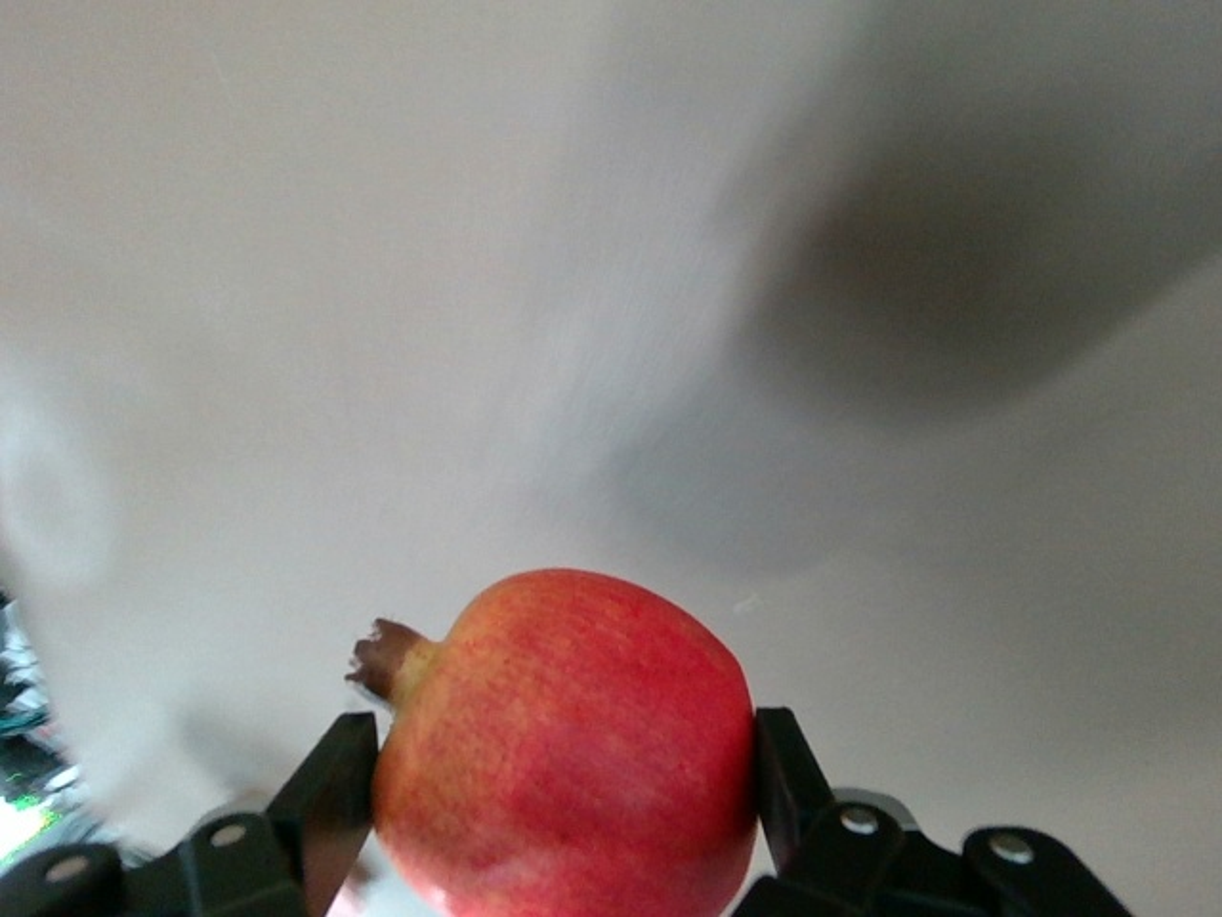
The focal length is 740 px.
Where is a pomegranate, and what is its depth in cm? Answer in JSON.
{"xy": [562, 774], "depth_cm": 11.9}
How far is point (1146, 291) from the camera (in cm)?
16.2
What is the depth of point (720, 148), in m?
0.18
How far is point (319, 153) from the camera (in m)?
0.23
